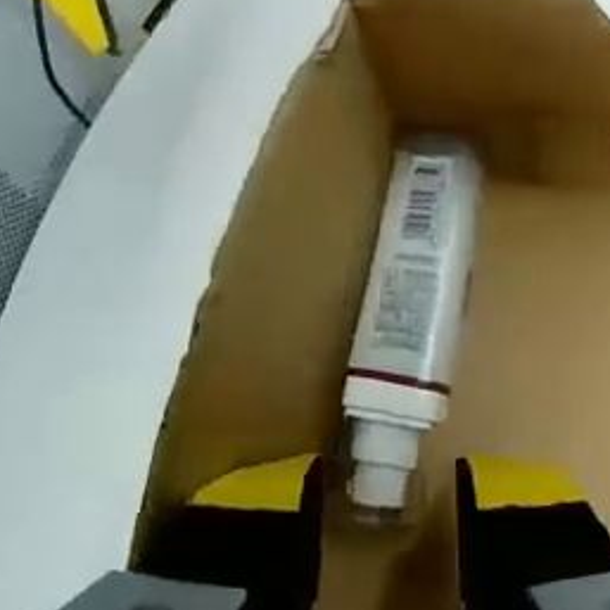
Prompt: Width of the bottle please.
Response: about 1.1 in

Prompt: Please tell me the depth of the bottle as seen from the camera.
Response: about 5.6 in

